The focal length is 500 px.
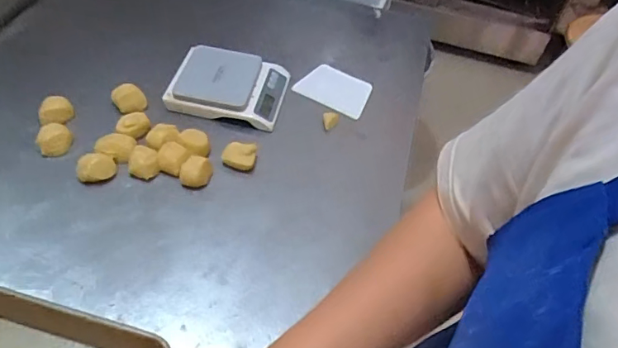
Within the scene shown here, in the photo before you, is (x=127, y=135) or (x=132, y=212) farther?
(x=127, y=135)

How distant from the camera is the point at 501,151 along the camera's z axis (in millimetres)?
333

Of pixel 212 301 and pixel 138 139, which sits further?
pixel 138 139

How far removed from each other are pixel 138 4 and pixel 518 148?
1.069 meters

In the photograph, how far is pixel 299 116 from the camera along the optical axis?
2.790ft

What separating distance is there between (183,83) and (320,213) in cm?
30.7

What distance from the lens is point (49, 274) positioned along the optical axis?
62.9 cm

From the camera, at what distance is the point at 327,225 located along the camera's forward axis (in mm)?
720

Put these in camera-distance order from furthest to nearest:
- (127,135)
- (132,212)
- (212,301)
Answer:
1. (127,135)
2. (132,212)
3. (212,301)

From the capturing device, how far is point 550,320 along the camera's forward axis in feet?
0.673

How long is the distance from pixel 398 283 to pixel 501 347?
0.513 ft

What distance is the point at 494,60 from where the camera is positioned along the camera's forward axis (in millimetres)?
2141

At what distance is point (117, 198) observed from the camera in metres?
0.709

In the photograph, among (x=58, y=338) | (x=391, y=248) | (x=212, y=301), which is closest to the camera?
(x=391, y=248)

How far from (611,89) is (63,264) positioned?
2.073ft

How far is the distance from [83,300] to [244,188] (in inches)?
10.33

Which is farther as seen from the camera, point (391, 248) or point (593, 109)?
point (391, 248)

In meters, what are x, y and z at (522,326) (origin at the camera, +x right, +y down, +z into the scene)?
(0.092, 0.065, 0.217)

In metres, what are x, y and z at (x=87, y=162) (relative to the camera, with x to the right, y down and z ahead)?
(-0.324, -0.017, 0.726)

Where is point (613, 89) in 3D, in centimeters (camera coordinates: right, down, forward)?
(14.4, -4.0, 23.7)

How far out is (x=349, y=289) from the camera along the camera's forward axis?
15.15 inches

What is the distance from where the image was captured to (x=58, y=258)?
2.119 feet

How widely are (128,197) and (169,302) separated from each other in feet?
0.573
